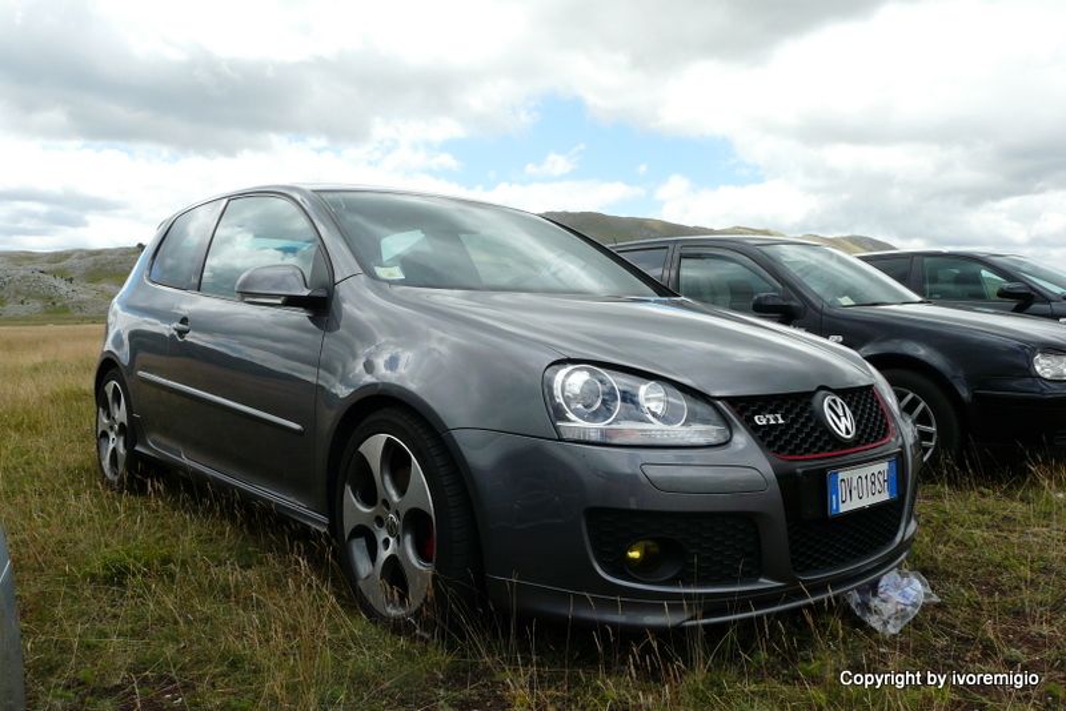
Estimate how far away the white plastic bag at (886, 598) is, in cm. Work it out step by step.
Edge pixels: (861, 620), (925, 578)
Actual span ≈ 25.0 cm
Apparent span = √((925 − 861)² + (620 − 578)²) = 77 px
Focal length ≈ 900 px
Distance = focal length × actual span / apparent span = 900 × 25.0 / 77 = 292.2 cm
